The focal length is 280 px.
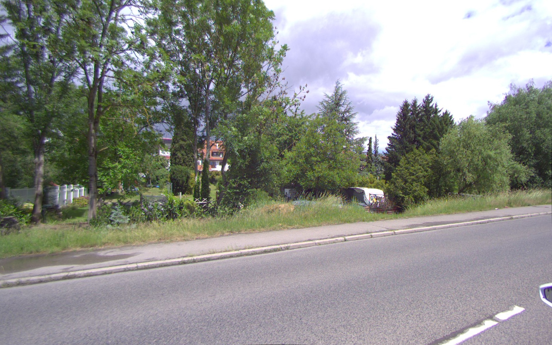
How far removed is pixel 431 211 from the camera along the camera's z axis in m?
13.4

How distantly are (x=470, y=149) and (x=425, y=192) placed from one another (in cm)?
446

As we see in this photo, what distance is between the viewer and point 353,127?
95.7ft

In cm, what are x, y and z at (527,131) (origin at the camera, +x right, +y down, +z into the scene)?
(2727, -455, 3097)

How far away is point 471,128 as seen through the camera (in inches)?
809

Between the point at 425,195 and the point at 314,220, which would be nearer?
the point at 314,220

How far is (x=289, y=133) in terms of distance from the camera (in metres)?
32.3

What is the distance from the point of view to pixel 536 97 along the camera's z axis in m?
31.3

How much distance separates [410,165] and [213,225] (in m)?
19.7

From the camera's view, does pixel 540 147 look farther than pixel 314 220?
Yes

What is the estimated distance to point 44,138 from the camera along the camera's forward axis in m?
18.3

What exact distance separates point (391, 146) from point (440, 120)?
363 inches

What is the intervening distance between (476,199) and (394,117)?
36463mm

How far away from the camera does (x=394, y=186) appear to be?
23.7 meters

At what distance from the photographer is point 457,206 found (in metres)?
14.9

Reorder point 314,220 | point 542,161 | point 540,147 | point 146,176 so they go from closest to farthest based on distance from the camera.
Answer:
point 314,220 < point 540,147 < point 542,161 < point 146,176

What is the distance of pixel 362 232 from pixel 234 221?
394 cm

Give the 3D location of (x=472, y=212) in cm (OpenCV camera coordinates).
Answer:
(904, 172, 1318)

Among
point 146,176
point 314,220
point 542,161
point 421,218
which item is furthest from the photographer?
point 146,176

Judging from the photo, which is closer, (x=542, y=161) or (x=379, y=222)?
(x=379, y=222)

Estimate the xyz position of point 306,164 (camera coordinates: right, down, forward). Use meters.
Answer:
(2.67, -0.95, 26.30)

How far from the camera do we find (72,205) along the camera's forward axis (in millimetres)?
24709

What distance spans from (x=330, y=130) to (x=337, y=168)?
5774mm
